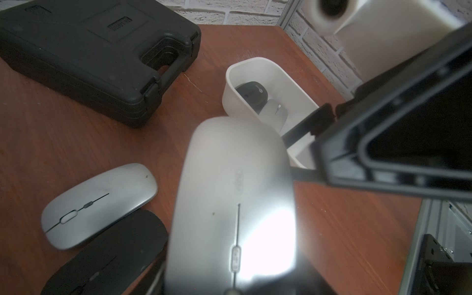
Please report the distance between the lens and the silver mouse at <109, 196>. 7.3 inches
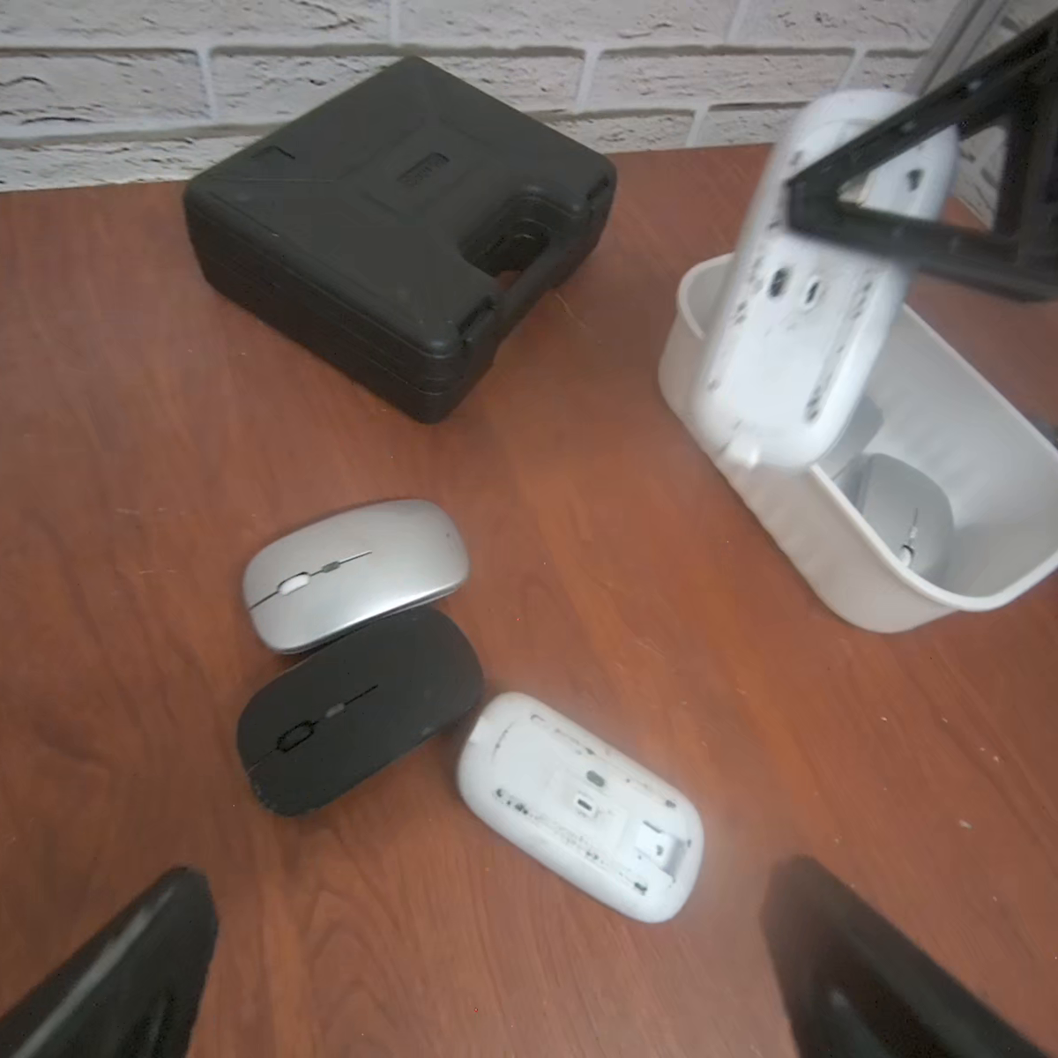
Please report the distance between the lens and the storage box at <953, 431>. 15.3 inches
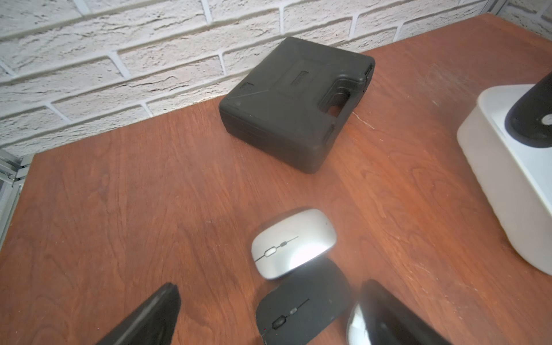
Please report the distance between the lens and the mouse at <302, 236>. 9.5 inches
